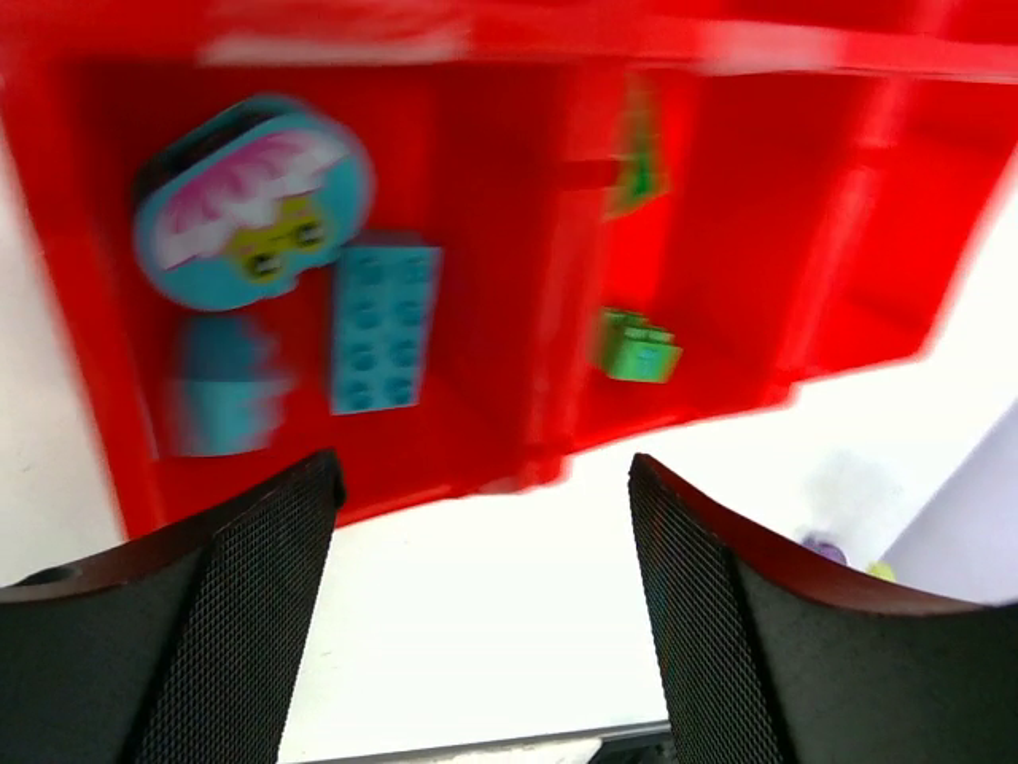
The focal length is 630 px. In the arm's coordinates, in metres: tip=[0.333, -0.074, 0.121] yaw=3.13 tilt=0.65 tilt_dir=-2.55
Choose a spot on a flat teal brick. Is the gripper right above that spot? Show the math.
Flat teal brick: pixel (382, 327)
Spot straight below the gripper: (355, 323)
Offset right in the image ≈ 0.010 m
Offset up in the image ≈ -0.004 m
Image right, in the arm's axes = (cos(yaw), sin(yaw)) = (cos(3.13), sin(3.13)) = (-1.000, 0.012)
Image up, in the arm's axes = (-sin(yaw), cos(yaw)) = (-0.012, -1.000)
Move = offset right × image right + offset up × image up = 0.010 × (-1.000, 0.012) + (-0.004) × (-0.012, -1.000) = (-0.010, 0.004) m
New position = tip + move = (0.333, -0.074) + (-0.010, 0.004) = (0.323, -0.070) m
Distance to move = √((-0.010)² + 0.004²) = 0.011 m
Lined up (within 0.02 m)? 0.011 < 0.02, so yes
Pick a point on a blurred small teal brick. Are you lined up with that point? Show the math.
Blurred small teal brick: pixel (223, 398)
Spot straight below the gripper: (355, 323)
Offset right in the image ≈ -0.047 m
Offset up in the image ≈ -0.009 m
Image right, in the arm's axes = (cos(yaw), sin(yaw)) = (cos(3.13), sin(3.13)) = (-1.000, 0.012)
Image up, in the arm's axes = (-sin(yaw), cos(yaw)) = (-0.012, -1.000)
Move = offset right × image right + offset up × image up = -0.047 × (-1.000, 0.012) + (-0.009) × (-0.012, -1.000) = (0.047, 0.008) m
New position = tip + move = (0.333, -0.074) + (0.047, 0.008) = (0.380, -0.066) m
Distance to move = √(0.047² + 0.008²) = 0.048 m
Lined up (within 0.02 m)? 0.048 ≥ 0.02, so no
